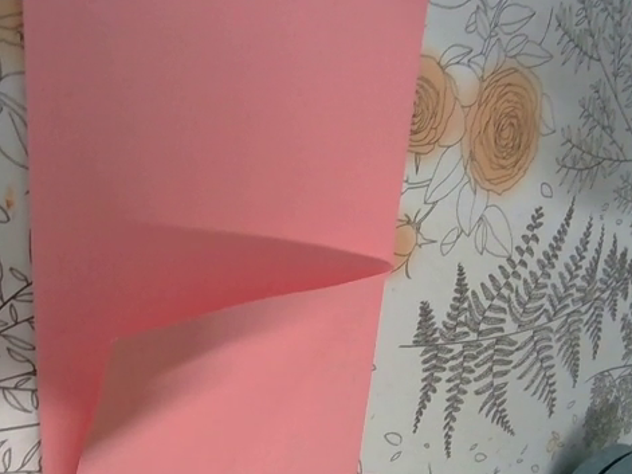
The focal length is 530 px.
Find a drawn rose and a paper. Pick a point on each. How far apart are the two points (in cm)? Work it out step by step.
Drawn rose: pixel (503, 122), depth ≈ 16.9 cm
Paper: pixel (220, 129), depth ≈ 11.7 cm
Gap in the image plane ≈ 8.7 cm
Depth gap = 16.9 - 11.7 = 5.2 cm
Straight-line distance = √(gap in the image plane² + depth gap²) = √(8.7² + 5.2²) = 10.1 cm
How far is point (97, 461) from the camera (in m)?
0.12
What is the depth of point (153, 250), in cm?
11.6
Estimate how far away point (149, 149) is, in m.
0.11
